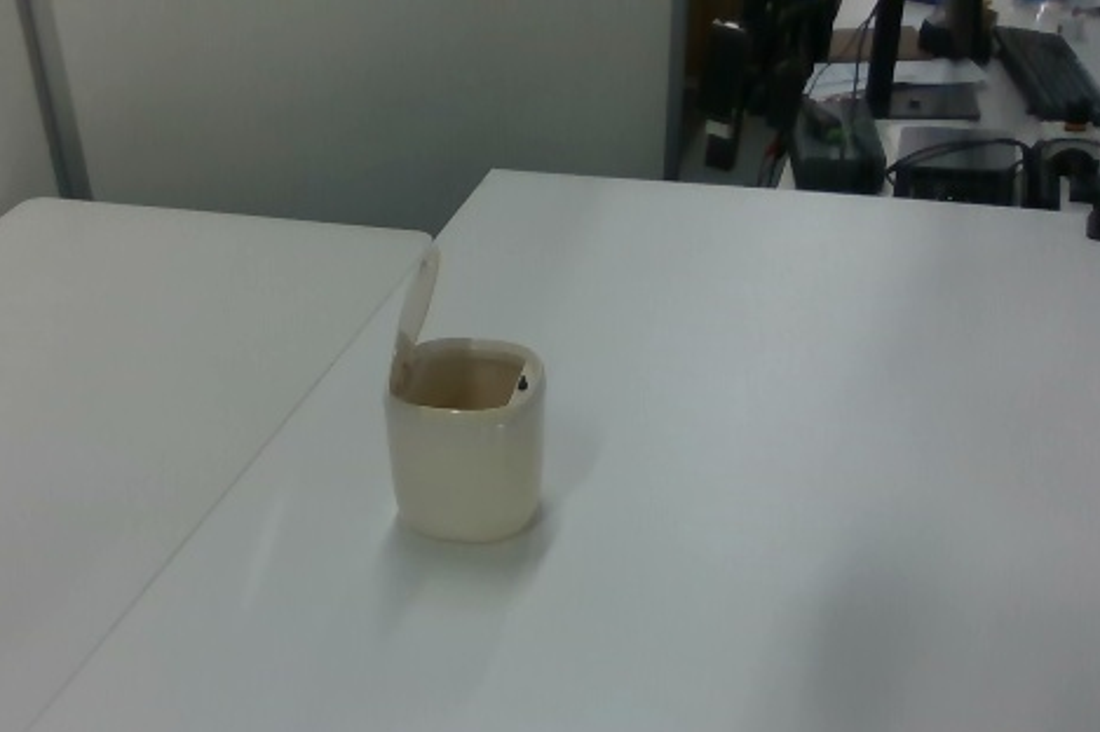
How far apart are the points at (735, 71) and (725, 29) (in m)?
0.027
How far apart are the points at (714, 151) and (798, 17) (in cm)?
10.3
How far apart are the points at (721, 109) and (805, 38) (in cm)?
9.2
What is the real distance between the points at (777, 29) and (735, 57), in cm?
5.2
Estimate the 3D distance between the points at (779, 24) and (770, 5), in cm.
2.3
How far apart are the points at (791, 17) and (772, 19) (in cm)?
2.9
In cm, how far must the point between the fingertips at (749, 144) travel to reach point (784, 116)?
4.5
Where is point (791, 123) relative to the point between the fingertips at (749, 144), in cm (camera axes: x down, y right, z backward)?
-2.1, 3.6, -1.8
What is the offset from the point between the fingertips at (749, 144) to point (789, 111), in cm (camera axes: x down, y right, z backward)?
-2.8, 3.3, -1.5
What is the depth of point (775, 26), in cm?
96.0
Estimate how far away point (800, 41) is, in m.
0.991
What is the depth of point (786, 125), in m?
1.060
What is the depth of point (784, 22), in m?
0.968
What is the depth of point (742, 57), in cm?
93.9
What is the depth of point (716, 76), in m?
0.950
